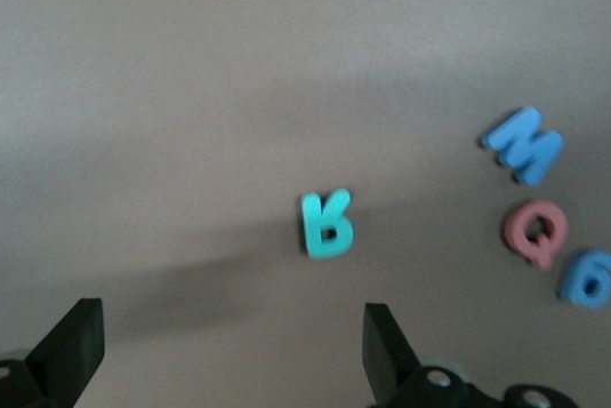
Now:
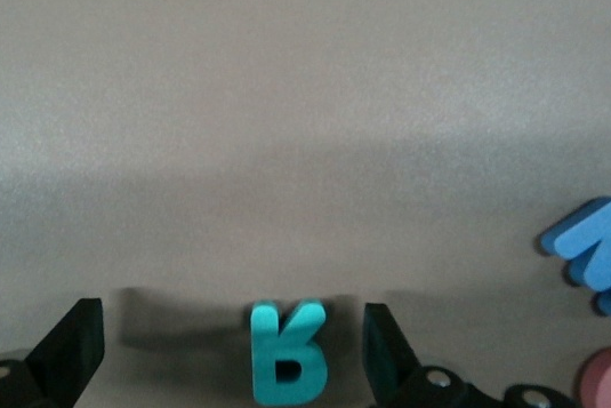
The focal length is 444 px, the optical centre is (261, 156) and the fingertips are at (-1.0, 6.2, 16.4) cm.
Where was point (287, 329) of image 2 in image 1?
[326, 208]
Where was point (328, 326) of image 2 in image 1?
[351, 205]
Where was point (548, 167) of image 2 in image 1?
[485, 90]
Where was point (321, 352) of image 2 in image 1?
[348, 221]
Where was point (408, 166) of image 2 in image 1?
[395, 96]
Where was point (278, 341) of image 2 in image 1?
[321, 216]
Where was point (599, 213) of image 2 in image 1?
[515, 118]
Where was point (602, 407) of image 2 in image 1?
[517, 239]
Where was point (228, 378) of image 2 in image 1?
[288, 244]
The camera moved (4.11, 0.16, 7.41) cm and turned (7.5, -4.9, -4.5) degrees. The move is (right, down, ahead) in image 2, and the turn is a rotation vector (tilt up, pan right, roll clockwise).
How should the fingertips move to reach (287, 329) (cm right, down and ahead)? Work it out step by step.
Match in image 1: (326, 208)
Lens distortion: small
Corrected for the turn = (326, 208) rotated by (-7.5, 4.9, 4.5) degrees = (361, 276)
Shift in x = 361 - 287 = 74 px
Pixels from centre = 361 - 261 = 100 px
Depth = (focal length * move right - pixels from centre * move ahead) / shift = (444 * 4.11 - 100 * 7.41) / 74 = (1824.84 - 741) / 74 = 1083.84 / 74 = 14.6 cm
Right of the camera = (x - centre x) * depth / focal length = (287 - 261) * 14.6 / 444 = 0.9 cm
Down from the camera = (y - centre y) * depth / focal length = (329 - 156) * 14.6 / 444 = 5.7 cm
Offset = (right, down, depth) - fingertips = (0.9, 5.7, 14.6) - (-1.0, 6.2, 16.4) = (1.9, -0.5, -1.8) cm
Between the fingers? yes
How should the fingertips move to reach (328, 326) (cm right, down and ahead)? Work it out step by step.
Match in image 1: (351, 205)
Lens distortion: small
Corrected for the turn = (351, 205) rotated by (-7.5, 4.9, 4.5) degrees = (387, 276)
Shift in x = 387 - 328 = 59 px
Pixels from centre = 387 - 261 = 126 px
Depth = (focal length * move right - pixels from centre * move ahead) / shift = (444 * 4.11 - 126 * 7.41) / 59 = (1824.84 - 933.66) / 59 = 891.18 / 59 = 15.1 cm
Right of the camera = (x - centre x) * depth / focal length = (328 - 261) * 15.1 / 444 = 2.3 cm
Down from the camera = (y - centre y) * depth / focal length = (326 - 156) * 15.1 / 444 = 5.8 cm
Offset = (right, down, depth) - fingertips = (2.3, 5.8, 15.1) - (-1.0, 6.2, 16.4) = (3.3, -0.4, -1.3) cm
Between the fingers? maybe
